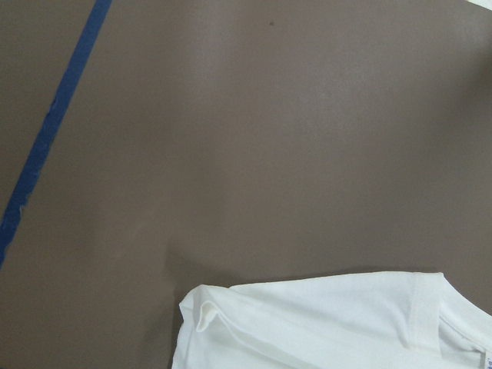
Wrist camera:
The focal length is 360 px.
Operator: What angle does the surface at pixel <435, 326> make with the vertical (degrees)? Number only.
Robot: 88
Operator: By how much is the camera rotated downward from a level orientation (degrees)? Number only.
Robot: 71
